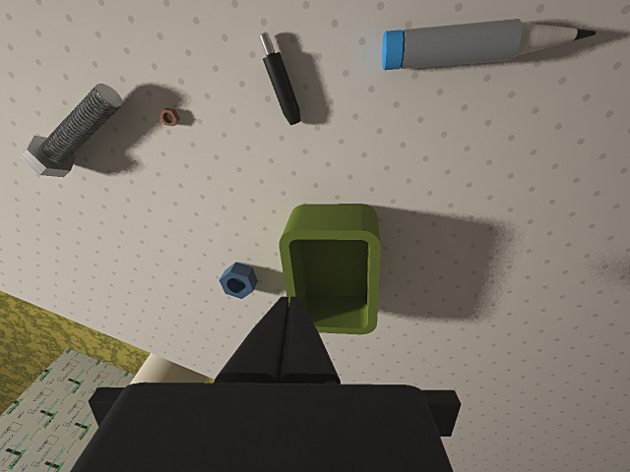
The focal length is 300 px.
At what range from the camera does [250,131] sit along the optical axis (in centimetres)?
19.7

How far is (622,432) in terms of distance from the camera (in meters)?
0.310

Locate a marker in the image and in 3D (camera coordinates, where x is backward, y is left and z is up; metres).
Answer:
(471, 42), at (-0.145, -0.074, 0.092)

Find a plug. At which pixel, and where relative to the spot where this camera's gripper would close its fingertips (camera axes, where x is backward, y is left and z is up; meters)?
(280,81), offset (-0.017, 0.007, 0.122)

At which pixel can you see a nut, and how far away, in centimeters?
(236, 285), 26.3 centimeters

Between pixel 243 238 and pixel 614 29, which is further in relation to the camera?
pixel 243 238

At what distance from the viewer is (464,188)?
0.199 metres

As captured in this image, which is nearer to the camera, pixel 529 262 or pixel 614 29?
pixel 614 29

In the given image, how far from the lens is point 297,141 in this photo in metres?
0.197

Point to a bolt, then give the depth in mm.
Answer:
[71, 133], 192 mm

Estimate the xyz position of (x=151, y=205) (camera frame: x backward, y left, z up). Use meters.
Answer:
(-0.236, 0.127, 0.024)

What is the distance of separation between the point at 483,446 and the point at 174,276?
1.288 ft

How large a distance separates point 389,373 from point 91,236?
0.303 meters

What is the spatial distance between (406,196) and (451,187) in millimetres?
29

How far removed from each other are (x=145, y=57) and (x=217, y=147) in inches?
2.50

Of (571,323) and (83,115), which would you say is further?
(571,323)

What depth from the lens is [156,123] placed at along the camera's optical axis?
202 millimetres

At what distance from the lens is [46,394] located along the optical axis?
1.627 metres

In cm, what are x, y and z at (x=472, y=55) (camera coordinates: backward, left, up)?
(-14.9, -7.7, 8.8)

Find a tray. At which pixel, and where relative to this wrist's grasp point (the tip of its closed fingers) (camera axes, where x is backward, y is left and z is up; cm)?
(334, 265), offset (-8.8, -2.8, 1.2)

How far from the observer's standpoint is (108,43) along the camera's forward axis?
0.181 metres

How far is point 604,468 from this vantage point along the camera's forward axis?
34.7 cm
